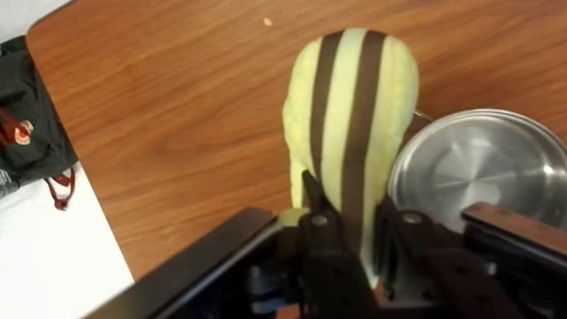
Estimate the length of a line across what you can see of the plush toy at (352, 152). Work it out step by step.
Physical span ≈ 3.9 cm
Endpoints: (285, 137), (393, 162)
Apparent span = √((393 − 285)² + (162 − 137)²) = 111 px
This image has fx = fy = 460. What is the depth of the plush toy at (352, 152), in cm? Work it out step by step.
Distance from the camera = focal length × physical span ÷ apparent span = 460 × 3.9 ÷ 111 = 16.2 cm
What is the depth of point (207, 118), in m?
0.34
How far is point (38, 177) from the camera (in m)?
1.24
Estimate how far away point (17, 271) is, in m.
1.44
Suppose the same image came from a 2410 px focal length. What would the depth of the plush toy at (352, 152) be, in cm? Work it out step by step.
Distance from the camera = focal length × physical span ÷ apparent span = 2410 × 3.9 ÷ 111 = 84.7 cm
